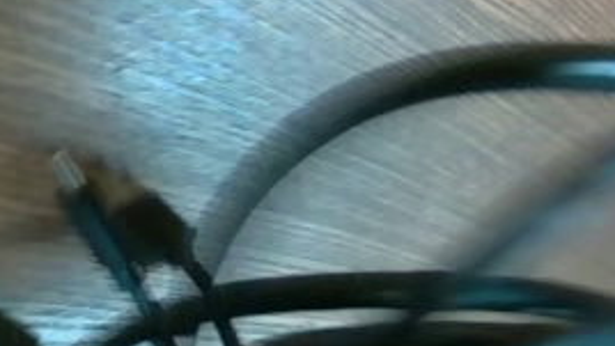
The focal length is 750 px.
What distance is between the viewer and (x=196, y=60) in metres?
0.18

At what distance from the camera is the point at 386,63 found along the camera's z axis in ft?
0.75

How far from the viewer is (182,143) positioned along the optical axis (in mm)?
189

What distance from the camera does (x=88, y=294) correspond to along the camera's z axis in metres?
0.19

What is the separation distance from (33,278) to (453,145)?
0.511 feet

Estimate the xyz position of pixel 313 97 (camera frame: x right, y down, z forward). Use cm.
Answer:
(0.1, -2.1, 21.5)

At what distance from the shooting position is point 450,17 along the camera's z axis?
0.24 m

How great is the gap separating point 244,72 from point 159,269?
0.192ft

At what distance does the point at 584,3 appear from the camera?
0.939 ft

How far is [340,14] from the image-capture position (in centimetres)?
20.7

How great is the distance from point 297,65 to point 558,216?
0.19 m

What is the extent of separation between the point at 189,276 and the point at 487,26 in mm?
126

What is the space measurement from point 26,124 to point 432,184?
159 mm

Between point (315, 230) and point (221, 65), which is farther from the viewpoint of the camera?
point (315, 230)

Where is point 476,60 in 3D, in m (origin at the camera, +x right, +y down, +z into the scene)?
(0.054, -0.037, 0.258)

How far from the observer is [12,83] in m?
0.15

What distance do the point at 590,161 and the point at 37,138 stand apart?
0.26 meters

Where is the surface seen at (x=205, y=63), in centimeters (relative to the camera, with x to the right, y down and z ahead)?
(-2.6, -2.7, 18.3)

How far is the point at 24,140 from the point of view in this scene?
15.8 centimetres

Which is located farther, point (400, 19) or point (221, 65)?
point (400, 19)
